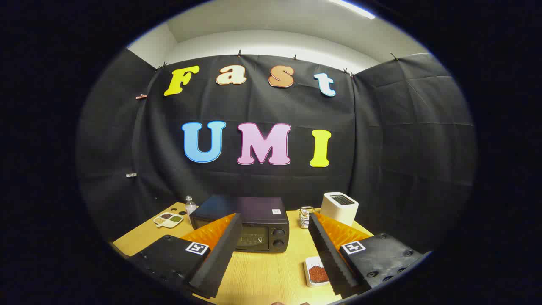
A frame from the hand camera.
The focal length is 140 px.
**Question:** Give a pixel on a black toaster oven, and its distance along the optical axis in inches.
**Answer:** (250, 224), 14.5in

